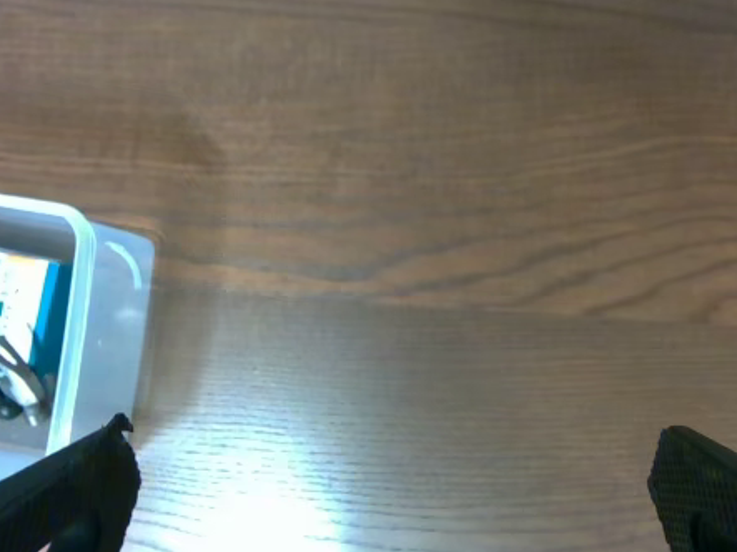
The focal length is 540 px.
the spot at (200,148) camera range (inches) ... 14.9
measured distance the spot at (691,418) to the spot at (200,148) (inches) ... 14.7
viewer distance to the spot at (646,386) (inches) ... 13.5
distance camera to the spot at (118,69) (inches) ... 15.2
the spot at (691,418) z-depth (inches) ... 13.3
